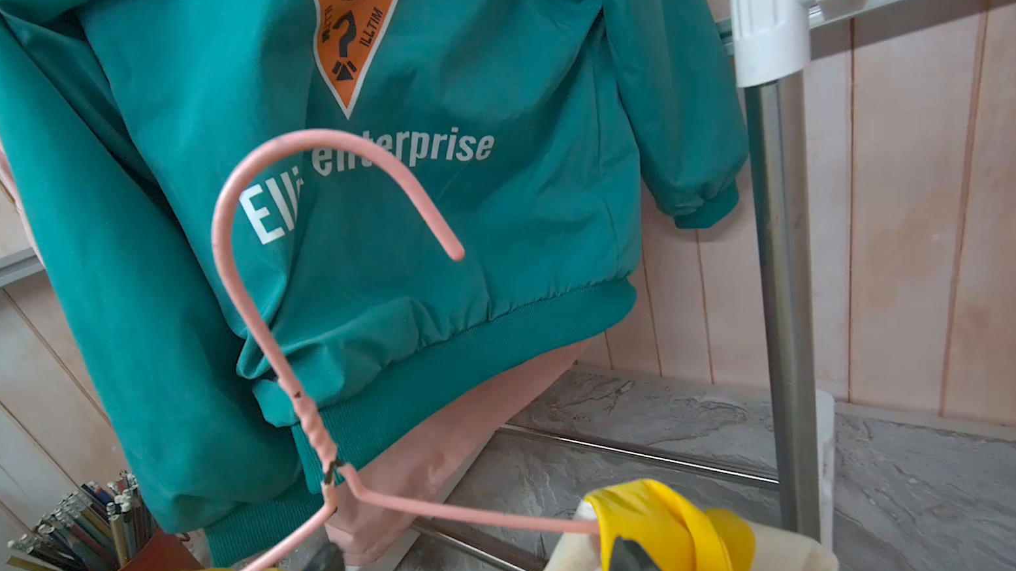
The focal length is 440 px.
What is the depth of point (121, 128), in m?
0.21
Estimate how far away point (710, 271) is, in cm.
52.5
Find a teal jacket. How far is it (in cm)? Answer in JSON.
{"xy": [523, 57], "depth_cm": 29.3}
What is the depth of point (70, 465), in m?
0.61
